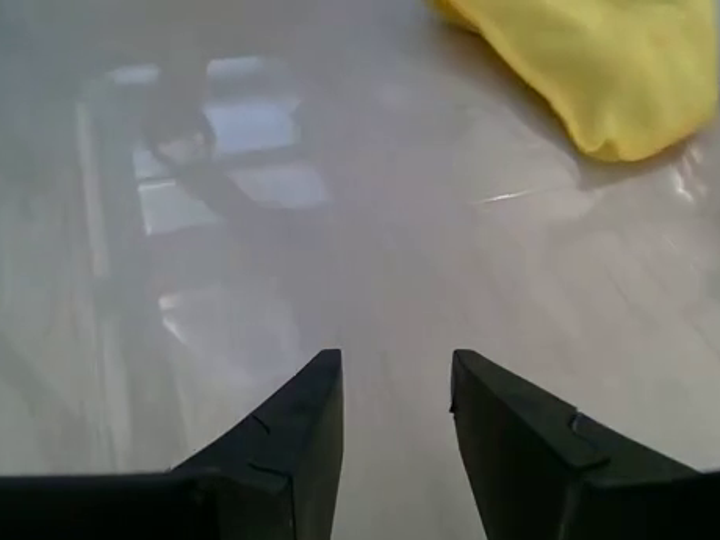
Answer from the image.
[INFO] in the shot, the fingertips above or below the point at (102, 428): above
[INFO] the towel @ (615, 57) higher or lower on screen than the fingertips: higher
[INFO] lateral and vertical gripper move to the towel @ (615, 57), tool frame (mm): right 103 and up 71
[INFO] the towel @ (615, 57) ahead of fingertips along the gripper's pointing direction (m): 0.144
